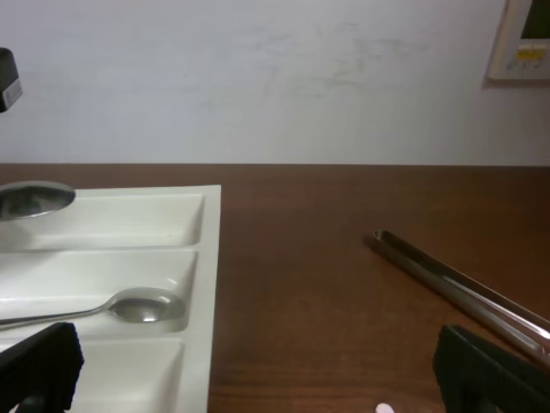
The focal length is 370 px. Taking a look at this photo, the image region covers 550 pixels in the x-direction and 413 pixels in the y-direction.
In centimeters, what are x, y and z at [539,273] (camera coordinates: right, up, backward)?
(27.3, -6.9, -39.9)

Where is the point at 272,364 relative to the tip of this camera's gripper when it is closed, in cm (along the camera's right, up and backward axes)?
(0.3, -8.7, -19.3)

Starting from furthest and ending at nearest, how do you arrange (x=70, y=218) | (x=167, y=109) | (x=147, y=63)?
1. (x=167, y=109)
2. (x=147, y=63)
3. (x=70, y=218)

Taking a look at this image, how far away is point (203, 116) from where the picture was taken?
0.589 meters

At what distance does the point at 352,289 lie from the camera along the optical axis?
367 mm

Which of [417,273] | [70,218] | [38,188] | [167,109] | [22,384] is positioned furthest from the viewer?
[167,109]

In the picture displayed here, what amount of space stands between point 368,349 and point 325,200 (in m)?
0.255

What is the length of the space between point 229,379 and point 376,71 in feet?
1.568

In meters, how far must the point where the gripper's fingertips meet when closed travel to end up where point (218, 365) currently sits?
0.212

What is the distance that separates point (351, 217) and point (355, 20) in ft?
0.920

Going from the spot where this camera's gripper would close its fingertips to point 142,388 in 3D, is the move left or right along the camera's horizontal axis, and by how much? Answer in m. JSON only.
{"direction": "left", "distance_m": 0.085}

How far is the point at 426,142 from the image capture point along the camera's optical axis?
62.7 centimetres

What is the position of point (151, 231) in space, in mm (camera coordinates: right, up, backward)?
(-144, -29, -427)

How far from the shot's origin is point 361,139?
619mm

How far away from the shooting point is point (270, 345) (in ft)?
0.995

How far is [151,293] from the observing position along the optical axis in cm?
33.7

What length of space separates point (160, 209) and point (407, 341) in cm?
28.4

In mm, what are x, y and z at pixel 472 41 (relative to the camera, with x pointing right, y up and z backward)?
(285, 238, -549)

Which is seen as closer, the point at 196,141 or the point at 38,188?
the point at 38,188

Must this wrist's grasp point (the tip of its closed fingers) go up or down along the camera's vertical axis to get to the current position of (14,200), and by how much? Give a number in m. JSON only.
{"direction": "up", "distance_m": 0.039}

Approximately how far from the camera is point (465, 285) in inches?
14.19

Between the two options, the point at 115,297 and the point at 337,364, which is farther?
the point at 115,297

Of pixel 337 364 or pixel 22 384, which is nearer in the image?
pixel 22 384

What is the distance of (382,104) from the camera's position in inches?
23.28

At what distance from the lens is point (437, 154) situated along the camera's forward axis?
63.7 centimetres

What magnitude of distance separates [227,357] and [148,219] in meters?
0.200

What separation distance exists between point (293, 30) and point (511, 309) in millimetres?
433
